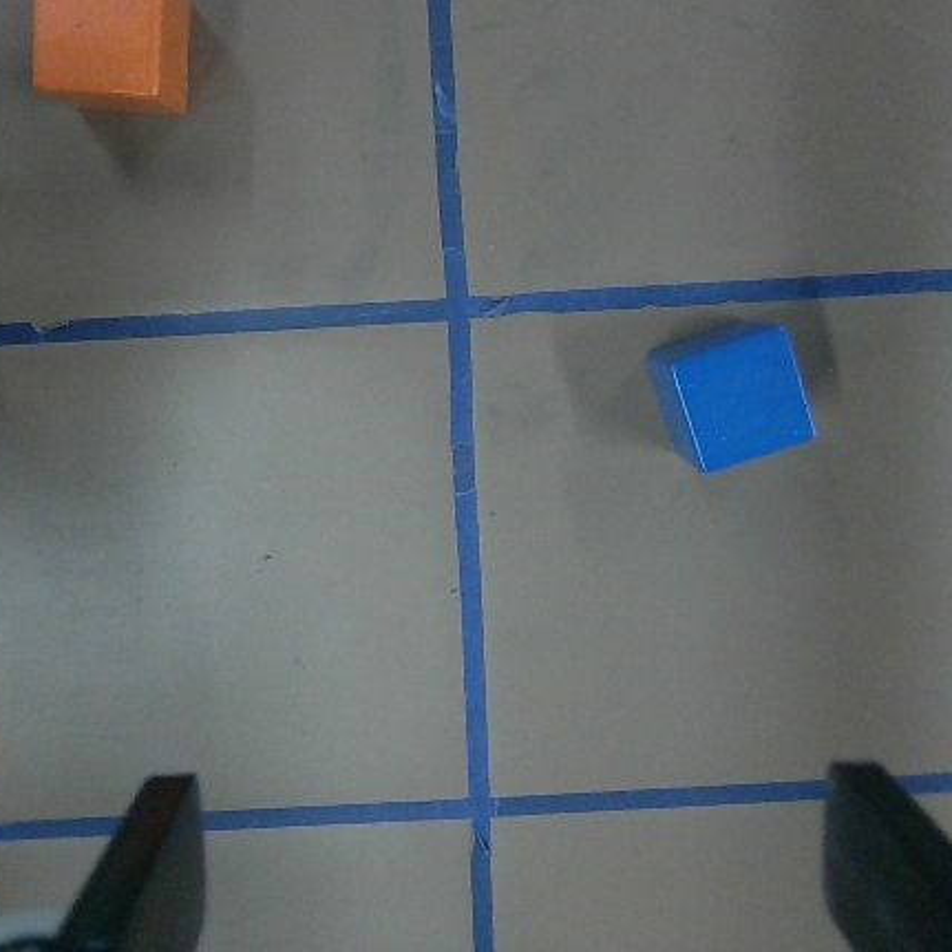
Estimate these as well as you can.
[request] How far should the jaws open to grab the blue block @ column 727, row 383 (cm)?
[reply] 5.7
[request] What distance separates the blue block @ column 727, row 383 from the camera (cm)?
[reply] 41.4
